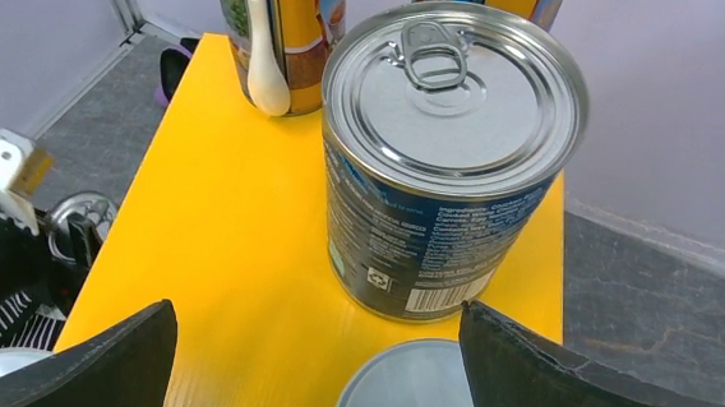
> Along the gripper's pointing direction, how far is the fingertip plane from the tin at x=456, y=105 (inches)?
2.4 in
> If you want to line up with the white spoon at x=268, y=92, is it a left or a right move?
Left
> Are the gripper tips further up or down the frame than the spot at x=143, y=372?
Up
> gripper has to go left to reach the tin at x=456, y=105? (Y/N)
N
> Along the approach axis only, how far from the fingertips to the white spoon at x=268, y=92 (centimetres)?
16.3 cm
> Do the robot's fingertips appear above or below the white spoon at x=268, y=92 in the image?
Below
